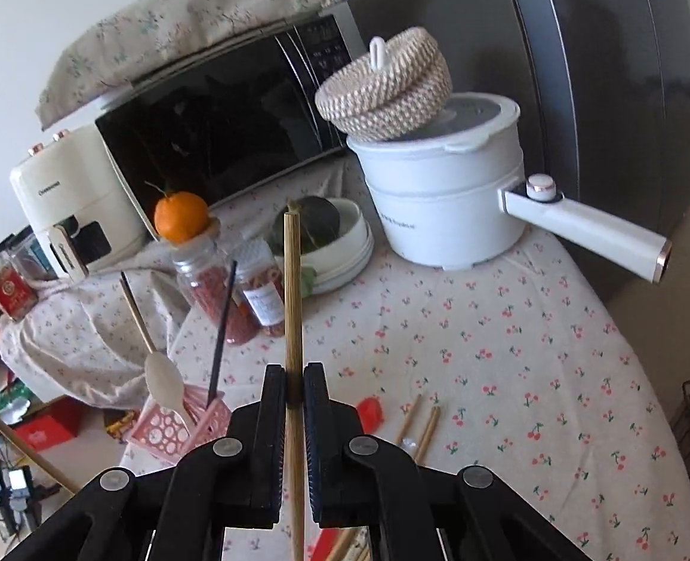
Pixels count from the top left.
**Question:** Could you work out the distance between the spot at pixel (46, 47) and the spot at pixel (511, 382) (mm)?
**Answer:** 1123

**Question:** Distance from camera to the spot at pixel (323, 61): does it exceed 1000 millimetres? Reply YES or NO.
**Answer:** NO

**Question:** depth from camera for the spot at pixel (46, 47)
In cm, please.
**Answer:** 53.6

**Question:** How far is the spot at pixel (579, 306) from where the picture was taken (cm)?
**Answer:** 35.7

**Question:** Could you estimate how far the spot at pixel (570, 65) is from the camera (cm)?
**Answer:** 36.5

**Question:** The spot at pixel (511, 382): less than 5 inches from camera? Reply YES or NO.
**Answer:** NO

